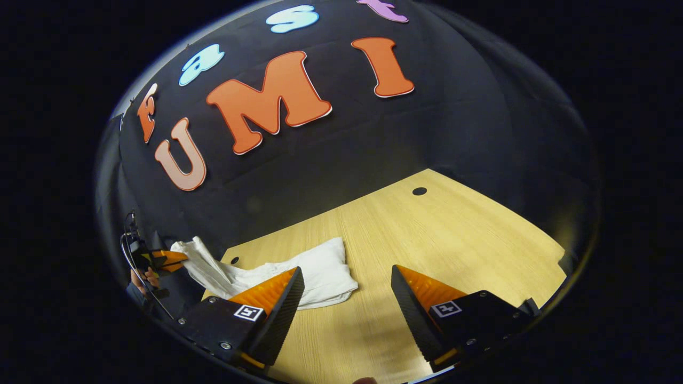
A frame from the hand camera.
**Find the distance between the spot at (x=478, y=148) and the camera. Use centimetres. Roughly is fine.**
51 cm

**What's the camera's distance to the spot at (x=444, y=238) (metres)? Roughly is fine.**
0.35 m

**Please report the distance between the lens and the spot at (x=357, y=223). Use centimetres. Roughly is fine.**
55 cm

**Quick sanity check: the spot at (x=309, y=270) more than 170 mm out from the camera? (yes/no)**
yes

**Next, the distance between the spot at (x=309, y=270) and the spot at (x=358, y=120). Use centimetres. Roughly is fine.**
52 cm

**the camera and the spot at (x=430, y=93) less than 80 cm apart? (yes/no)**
yes

